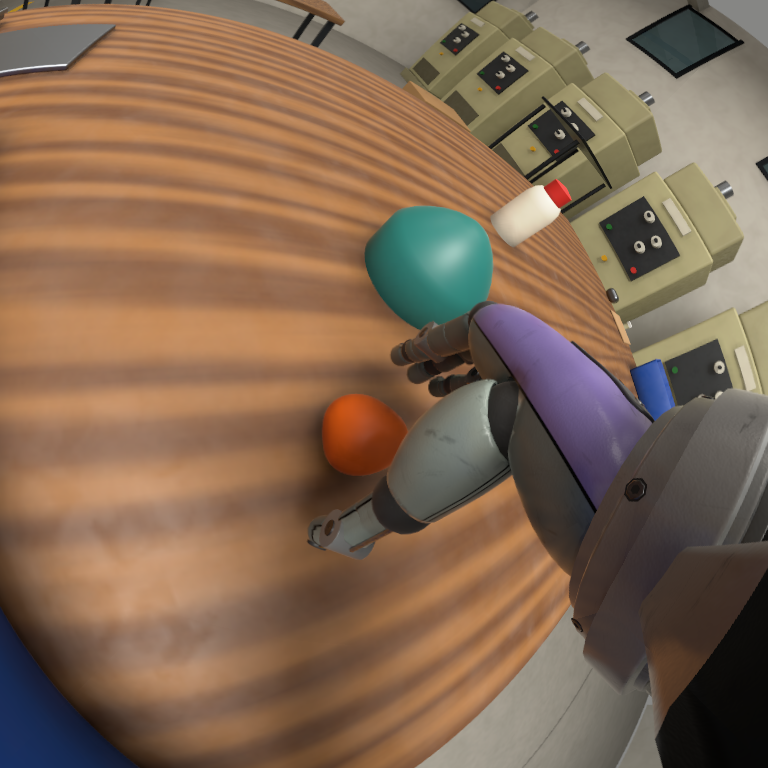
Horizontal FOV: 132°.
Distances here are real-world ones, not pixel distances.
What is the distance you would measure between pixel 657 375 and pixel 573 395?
1299mm

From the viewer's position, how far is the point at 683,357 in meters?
1.964

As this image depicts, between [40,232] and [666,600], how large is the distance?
0.294m

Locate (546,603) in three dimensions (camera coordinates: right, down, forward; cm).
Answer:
(18.5, 25.0, 29.0)

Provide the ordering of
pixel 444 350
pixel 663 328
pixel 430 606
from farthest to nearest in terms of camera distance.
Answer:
pixel 663 328
pixel 430 606
pixel 444 350

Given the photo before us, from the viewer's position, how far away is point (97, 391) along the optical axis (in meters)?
0.129

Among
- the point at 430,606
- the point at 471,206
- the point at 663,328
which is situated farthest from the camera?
the point at 663,328

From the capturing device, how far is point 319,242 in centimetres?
26.2

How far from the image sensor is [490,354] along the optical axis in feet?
0.318

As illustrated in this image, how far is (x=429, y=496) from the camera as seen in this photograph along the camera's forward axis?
89 millimetres

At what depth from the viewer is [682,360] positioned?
6.475 feet

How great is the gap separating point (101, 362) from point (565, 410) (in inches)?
8.05

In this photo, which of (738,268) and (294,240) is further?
(738,268)

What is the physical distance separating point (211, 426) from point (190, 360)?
0.132 ft

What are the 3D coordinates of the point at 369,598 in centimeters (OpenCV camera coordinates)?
(-0.9, 13.8, 18.3)

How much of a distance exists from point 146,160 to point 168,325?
161 millimetres

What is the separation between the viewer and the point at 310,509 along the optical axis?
0.604 ft

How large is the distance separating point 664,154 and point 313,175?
17.059 ft

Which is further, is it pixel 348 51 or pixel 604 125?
pixel 348 51

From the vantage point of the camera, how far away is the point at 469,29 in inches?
112.75

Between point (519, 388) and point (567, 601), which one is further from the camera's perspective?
point (567, 601)

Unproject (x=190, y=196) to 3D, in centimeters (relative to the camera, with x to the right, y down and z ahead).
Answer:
(-14.8, -14.3, 19.7)

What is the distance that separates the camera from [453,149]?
619mm
